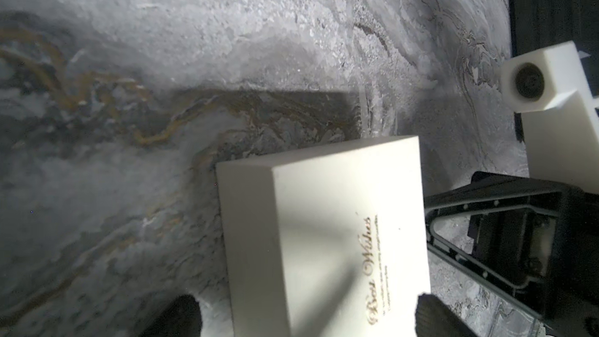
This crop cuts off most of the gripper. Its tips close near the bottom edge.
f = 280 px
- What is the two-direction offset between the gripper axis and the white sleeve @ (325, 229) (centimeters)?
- It's 0.6 cm to the right and 2.4 cm up.
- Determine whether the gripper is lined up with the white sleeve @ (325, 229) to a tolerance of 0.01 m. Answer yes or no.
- no
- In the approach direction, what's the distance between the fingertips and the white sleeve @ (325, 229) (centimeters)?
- The white sleeve @ (325, 229): 1.1 cm.
